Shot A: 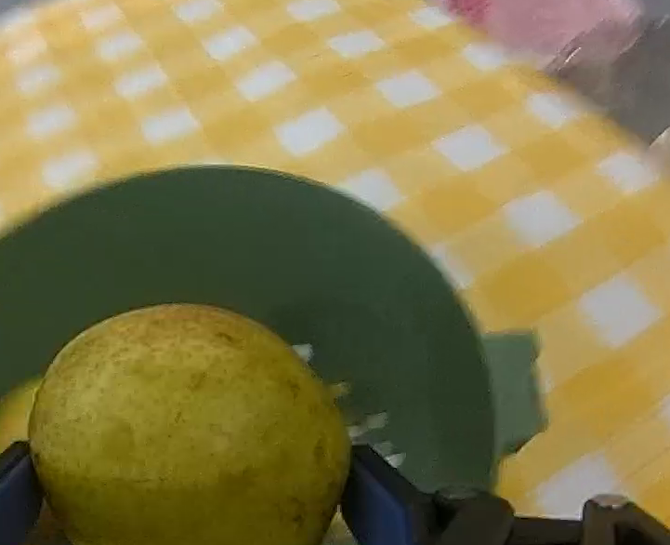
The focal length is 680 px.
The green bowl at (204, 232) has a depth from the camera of 22.1 centimetres.
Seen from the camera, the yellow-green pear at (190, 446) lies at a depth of 10.1 centimetres.
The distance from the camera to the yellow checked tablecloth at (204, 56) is 40.2 centimetres.
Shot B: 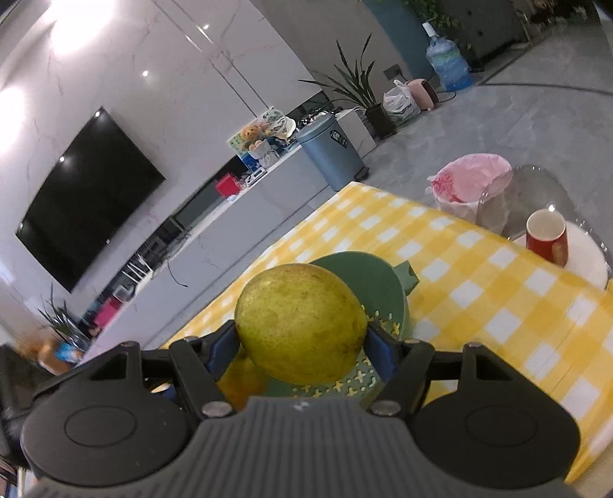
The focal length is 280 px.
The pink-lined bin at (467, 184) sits 68.1 centimetres from the camera.
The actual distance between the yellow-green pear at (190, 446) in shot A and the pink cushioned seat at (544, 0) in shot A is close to 80.2 centimetres.
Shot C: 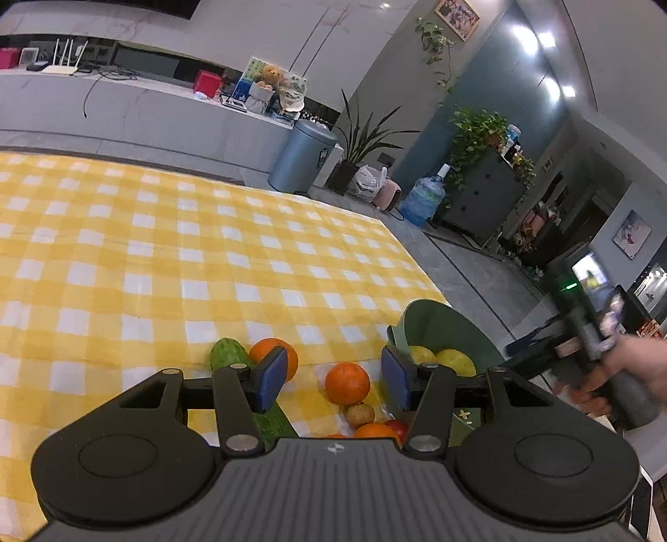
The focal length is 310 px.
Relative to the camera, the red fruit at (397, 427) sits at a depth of 26.7 centimetres.
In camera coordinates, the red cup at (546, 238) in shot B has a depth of 34.6 centimetres.
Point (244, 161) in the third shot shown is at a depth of 161.4 centimetres.
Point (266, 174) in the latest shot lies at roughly 172.6 centimetres from the camera.
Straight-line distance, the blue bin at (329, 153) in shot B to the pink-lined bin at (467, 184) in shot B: 90.1 centimetres.
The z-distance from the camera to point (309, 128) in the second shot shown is 143.2 centimetres.
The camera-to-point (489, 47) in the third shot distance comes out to 185.0 centimetres.
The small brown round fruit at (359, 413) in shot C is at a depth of 26.3 centimetres.
